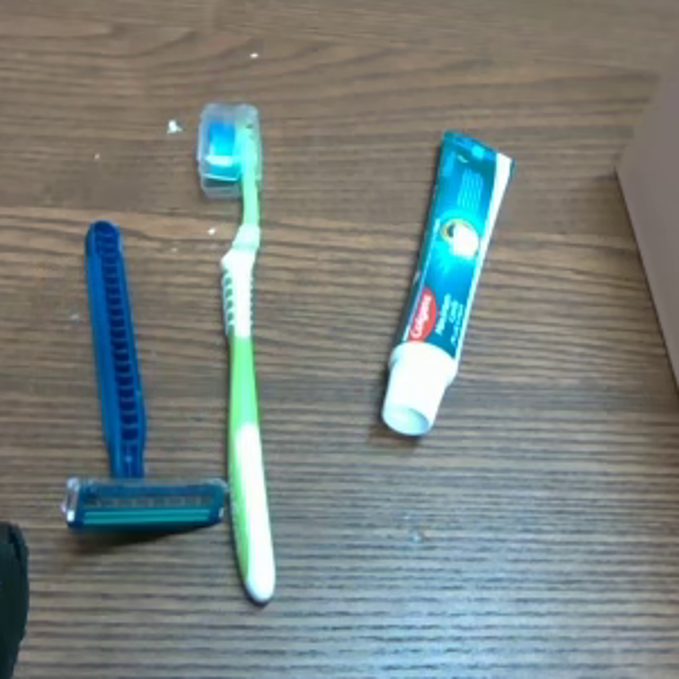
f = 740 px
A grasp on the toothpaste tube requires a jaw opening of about 0.021 m.
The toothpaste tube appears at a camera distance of 0.293 m.
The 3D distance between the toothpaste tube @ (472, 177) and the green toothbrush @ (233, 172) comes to 0.093 m.
